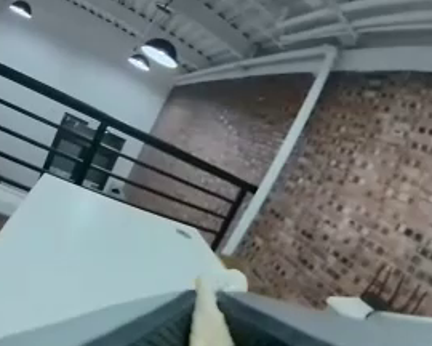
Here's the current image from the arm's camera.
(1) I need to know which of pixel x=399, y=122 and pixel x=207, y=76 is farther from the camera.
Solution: Looks like pixel x=207, y=76.
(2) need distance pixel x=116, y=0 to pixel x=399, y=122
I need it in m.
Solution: That's roughly 5.02 m.
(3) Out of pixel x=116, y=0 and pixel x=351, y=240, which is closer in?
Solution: Pixel x=351, y=240 is closest.
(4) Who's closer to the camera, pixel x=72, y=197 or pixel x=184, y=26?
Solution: That's pixel x=72, y=197.
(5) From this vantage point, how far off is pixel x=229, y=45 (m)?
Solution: About 3.38 m from the camera.
